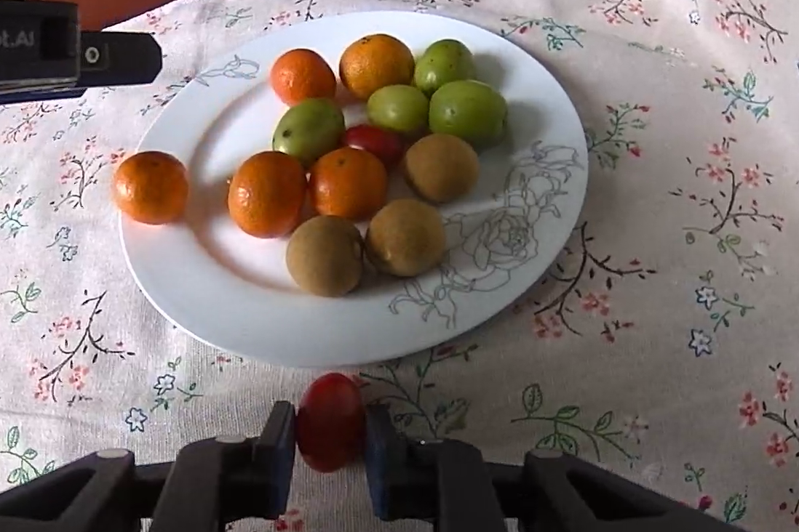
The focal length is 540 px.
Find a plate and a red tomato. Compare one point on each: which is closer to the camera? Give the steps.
Plate: pixel (217, 300), depth ≈ 20.0 cm
Red tomato: pixel (331, 422), depth ≈ 13.7 cm
Depths: 13.7 < 20.0
Closer: red tomato
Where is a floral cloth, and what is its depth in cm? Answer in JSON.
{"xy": [697, 308], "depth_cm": 16.1}
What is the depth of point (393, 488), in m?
0.093
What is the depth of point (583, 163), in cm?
19.1
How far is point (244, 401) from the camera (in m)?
0.186
